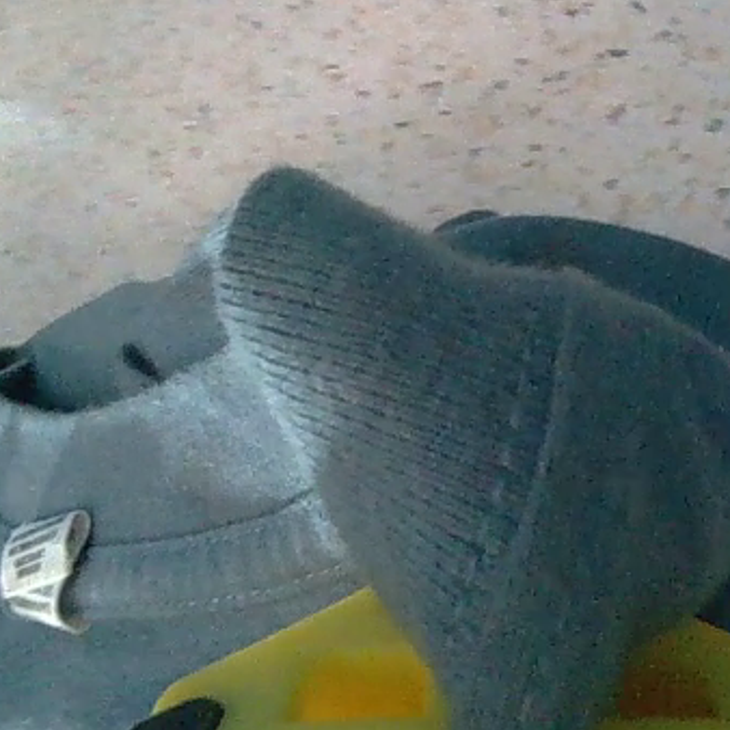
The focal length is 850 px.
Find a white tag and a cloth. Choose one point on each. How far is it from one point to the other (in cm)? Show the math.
White tag: at (42, 553), depth ≈ 12.7 cm
Cloth: at (508, 398), depth ≈ 6.0 cm
Offset in the image plane ≈ 7.6 cm
Depth offset = 12.7 − 6.0 = 6.7 cm
Total distance = √(offset in the image plane² + depth offset²) = √(7.6² + 6.7²) = 10.1 cm
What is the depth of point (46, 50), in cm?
30.4
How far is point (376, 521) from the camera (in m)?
0.061
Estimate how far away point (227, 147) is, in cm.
23.0
